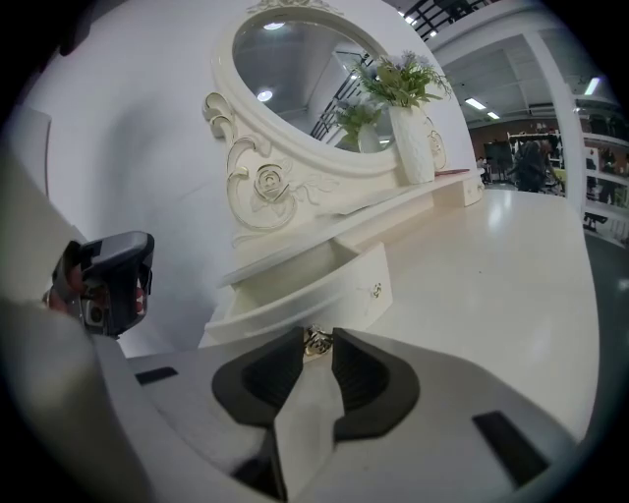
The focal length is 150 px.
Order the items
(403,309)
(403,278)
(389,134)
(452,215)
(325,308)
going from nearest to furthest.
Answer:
(325,308) → (403,309) → (403,278) → (452,215) → (389,134)

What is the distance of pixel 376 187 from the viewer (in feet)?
1.053

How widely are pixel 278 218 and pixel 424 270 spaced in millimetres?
256

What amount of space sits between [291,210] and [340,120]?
0.321 meters

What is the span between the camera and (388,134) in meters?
0.323

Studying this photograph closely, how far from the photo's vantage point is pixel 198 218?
10.29 inches

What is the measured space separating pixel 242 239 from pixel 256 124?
0.216 meters

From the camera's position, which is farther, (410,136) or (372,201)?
(410,136)

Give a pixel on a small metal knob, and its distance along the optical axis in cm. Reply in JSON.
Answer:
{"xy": [317, 340], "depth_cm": 10.7}

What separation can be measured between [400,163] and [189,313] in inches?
25.30

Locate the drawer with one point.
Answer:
(295, 289)

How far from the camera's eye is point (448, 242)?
0.206 metres

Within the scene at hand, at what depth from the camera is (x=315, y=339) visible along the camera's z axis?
10.7cm

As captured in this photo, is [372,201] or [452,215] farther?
[452,215]

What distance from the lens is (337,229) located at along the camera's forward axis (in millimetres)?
171

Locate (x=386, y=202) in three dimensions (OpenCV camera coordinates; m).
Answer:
(0.101, -0.073, 0.195)

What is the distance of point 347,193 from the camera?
11.99 inches

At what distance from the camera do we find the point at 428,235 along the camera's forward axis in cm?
25.1

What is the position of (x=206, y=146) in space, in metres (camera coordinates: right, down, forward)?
(-0.229, -0.223, 0.229)
